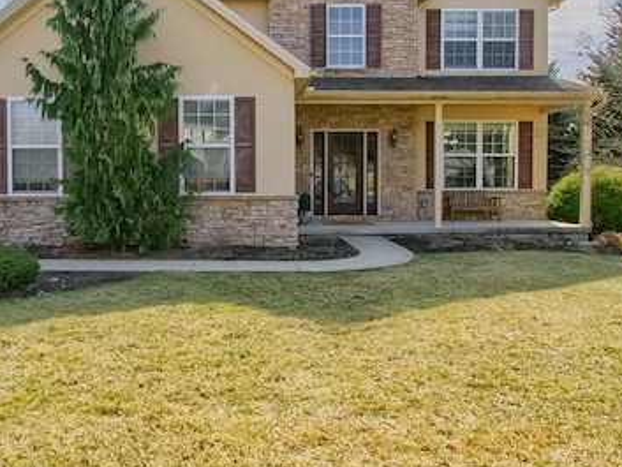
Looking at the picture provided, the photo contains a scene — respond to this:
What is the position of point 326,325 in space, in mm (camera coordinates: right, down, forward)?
(147, 970, 6150)

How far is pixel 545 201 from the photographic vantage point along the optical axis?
15.6 m

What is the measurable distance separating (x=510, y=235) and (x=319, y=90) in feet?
18.4

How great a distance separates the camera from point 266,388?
4.40 m

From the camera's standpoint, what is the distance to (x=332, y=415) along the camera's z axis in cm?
401

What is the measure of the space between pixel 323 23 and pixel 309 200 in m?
4.65

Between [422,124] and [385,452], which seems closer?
[385,452]

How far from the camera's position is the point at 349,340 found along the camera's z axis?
18.5ft

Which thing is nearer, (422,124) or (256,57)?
(256,57)

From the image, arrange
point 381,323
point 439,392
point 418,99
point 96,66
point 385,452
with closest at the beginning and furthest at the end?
1. point 385,452
2. point 439,392
3. point 381,323
4. point 96,66
5. point 418,99

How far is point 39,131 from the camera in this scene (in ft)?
34.5

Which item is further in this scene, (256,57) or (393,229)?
(393,229)

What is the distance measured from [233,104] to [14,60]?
176 inches

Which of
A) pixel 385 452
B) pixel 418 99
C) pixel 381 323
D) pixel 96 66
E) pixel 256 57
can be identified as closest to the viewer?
pixel 385 452

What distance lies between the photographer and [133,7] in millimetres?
9421

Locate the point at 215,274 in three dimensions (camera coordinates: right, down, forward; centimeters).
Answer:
(-153, 62, 872)

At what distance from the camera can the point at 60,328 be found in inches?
223

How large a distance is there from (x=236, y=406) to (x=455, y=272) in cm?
599

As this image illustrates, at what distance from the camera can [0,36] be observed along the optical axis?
10100 mm

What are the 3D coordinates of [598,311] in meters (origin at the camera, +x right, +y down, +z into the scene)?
(3.41, 0.89, 7.18)

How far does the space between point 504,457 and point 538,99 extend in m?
12.0

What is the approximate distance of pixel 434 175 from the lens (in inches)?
576

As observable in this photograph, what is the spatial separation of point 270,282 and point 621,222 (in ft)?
32.9
